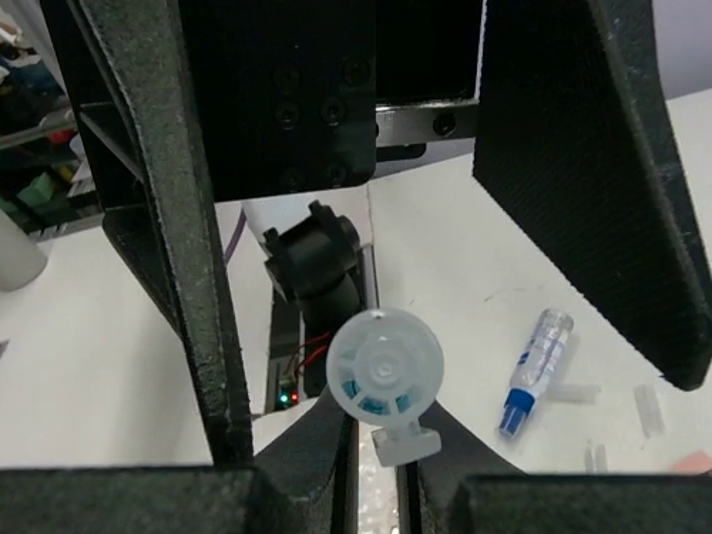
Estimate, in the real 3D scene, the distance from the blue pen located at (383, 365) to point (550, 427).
Roughly 42.7 cm
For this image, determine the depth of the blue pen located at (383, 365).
Roughly 8.6 cm
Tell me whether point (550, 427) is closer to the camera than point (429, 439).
No
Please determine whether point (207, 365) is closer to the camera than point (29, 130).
Yes
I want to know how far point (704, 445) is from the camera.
Roughly 41.4 cm
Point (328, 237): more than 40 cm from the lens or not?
Yes
